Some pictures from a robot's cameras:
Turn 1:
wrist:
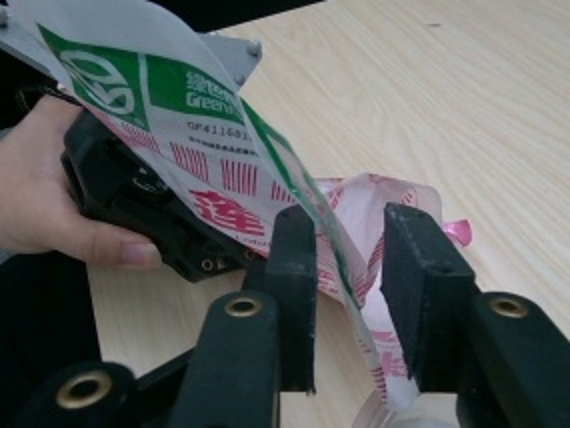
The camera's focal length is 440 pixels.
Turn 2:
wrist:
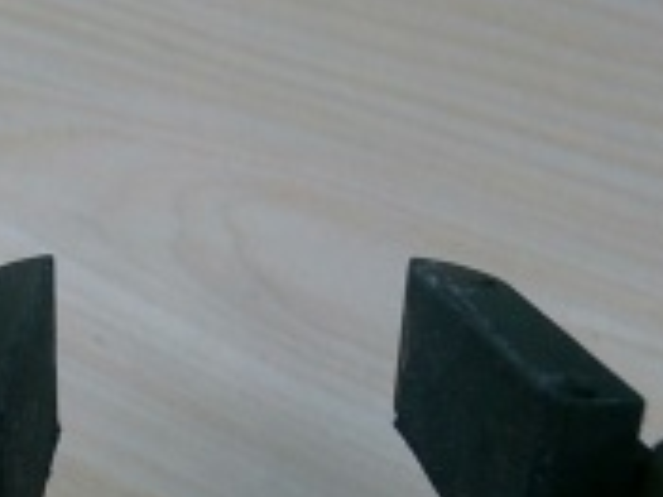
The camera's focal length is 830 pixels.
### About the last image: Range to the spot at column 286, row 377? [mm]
180 mm

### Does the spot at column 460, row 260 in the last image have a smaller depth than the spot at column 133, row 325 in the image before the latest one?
yes

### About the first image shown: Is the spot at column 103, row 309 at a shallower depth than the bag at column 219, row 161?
no

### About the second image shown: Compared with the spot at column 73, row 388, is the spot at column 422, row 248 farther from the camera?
yes

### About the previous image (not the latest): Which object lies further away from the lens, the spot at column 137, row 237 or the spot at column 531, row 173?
the spot at column 531, row 173

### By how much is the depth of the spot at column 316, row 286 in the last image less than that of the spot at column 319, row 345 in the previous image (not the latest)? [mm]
53 mm

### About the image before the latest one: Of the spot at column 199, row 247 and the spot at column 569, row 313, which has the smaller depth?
the spot at column 199, row 247

